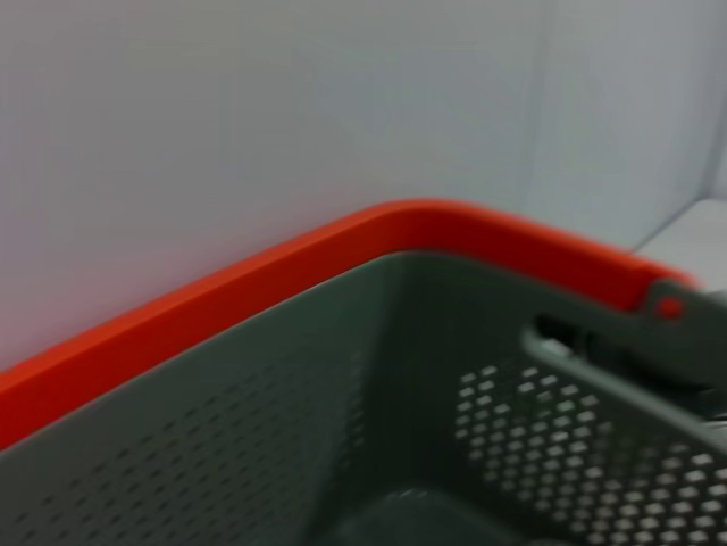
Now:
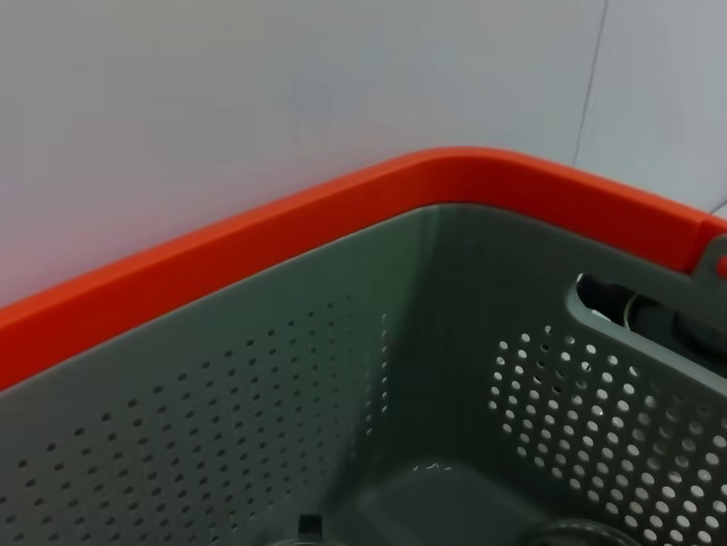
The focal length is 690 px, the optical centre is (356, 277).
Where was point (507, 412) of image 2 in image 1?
[472, 441]
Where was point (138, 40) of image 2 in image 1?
[123, 123]
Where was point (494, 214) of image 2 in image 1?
[456, 258]
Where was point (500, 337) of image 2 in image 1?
[463, 371]
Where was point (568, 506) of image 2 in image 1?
[538, 527]
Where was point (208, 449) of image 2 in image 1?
[195, 491]
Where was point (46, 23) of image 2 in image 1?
[39, 114]
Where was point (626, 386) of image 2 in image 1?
[583, 413]
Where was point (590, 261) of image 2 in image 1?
[541, 302]
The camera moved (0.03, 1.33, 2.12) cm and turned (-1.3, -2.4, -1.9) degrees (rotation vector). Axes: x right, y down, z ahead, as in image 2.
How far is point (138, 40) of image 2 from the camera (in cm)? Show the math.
In image 1: (123, 123)
Lens distortion: small
Without the rotation = (123, 123) rotated by (1.3, 2.4, 1.9) degrees = (159, 101)
Disparity in y = 101 − 40 = 61 px
Pixels from centre = 101 − 277 = -176 px
Depth = (focal length × move down − pixels from centre × move ahead) / disparity = (690 × 1.33 − (-176) × 2.12) / 61 = (917.7 − (-373.12)) / 61 = 1290.82 / 61 = 21.2 cm
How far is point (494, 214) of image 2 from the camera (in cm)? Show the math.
In image 1: (456, 258)
Lens distortion: small
Without the rotation = (456, 258) rotated by (1.3, 2.4, 1.9) degrees = (487, 246)
Disparity in y = 246 − 214 = 32 px
Pixels from centre = 246 − 277 = -31 px
Depth = (focal length × move down − pixels from centre × move ahead) / disparity = (690 × 1.33 − (-31) × 2.12) / 32 = (917.7 − (-65.72)) / 32 = 983.42 / 32 = 30.7 cm
